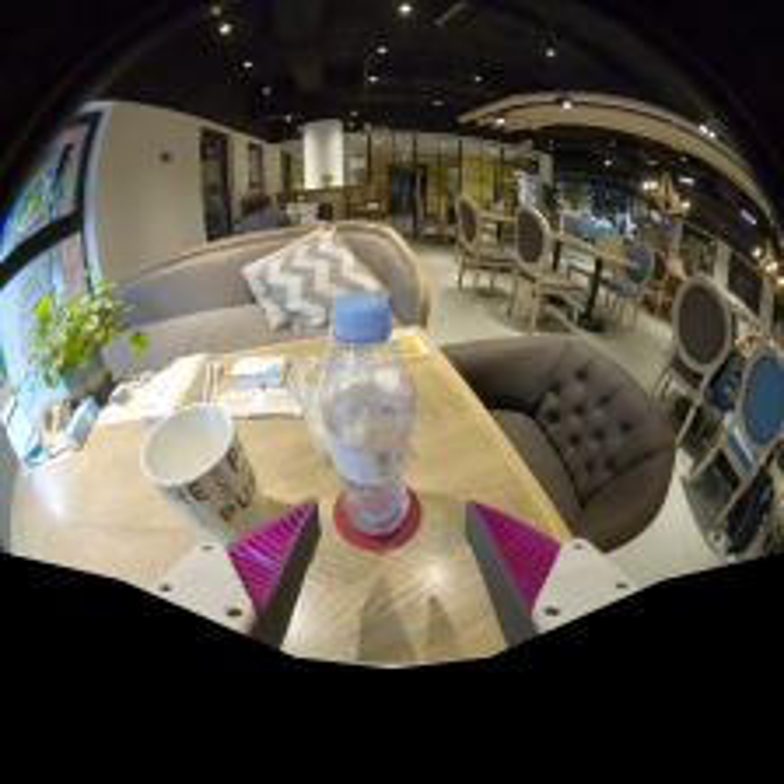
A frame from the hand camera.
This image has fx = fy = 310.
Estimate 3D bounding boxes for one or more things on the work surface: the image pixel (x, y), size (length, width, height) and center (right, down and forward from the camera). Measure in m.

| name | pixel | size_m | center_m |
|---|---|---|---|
| white paper cup | [197, 460] | [0.096, 0.088, 0.130] | [-0.162, 0.089, 0.235] |

